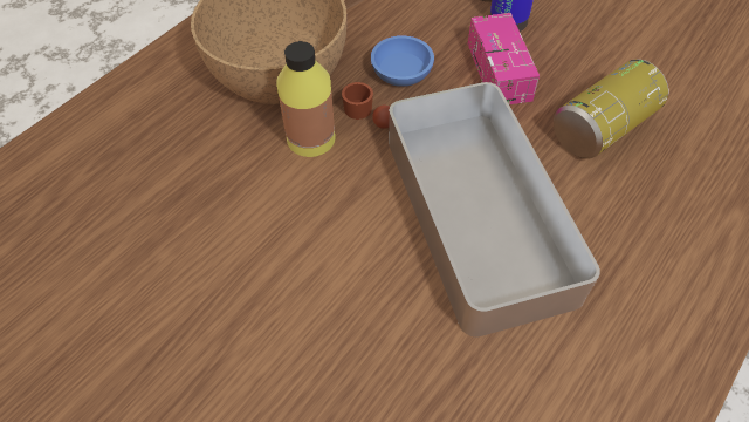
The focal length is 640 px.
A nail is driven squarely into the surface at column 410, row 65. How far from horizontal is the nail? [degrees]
90°.
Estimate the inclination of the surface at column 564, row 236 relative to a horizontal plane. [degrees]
90°.
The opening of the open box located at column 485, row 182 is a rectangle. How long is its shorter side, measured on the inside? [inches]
5 inches.
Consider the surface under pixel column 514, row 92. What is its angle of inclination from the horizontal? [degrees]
90°.
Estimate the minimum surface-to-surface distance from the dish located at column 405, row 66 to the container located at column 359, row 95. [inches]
1 inch.
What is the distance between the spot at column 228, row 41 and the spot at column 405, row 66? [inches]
9 inches.
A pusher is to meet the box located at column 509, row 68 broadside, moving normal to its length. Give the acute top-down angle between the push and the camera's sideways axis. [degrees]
9°.
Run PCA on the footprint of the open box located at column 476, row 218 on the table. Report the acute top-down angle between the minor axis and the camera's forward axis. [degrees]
74°.
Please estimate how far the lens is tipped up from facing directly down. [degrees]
35°.
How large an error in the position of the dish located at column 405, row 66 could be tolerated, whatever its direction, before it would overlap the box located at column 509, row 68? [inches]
2 inches.
